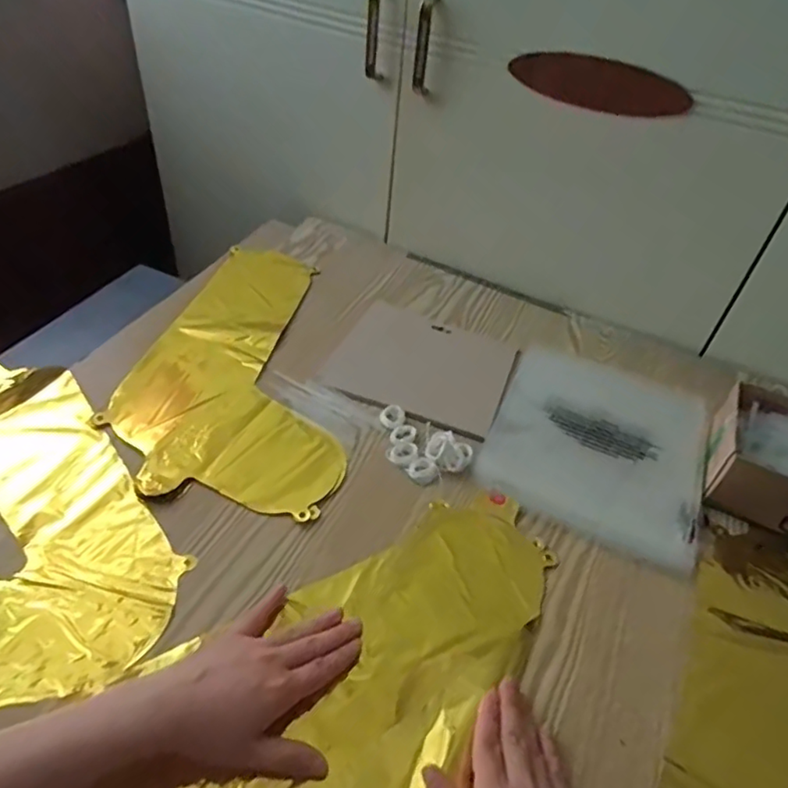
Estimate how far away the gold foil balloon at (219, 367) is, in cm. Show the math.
Edges: (255, 250), (255, 512)
Physical size: about 29.6 cm
Size in pixels = 512 - 250 = 262 px
Focal length: about 590 px
Distance from the camera = focal length * physical size / size in pixels = 590 * 29.6 / 262 = 66.7 cm
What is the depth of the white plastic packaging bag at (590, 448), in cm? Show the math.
Edges: (492, 422), (701, 507)
Physical size: about 23.8 cm
Size in pixels = sqrt((701 - 492)^2 + (507 - 422)^2) = 226 px
Distance from the camera = focal length * physical size / size in pixels = 590 * 23.8 / 226 = 62.1 cm
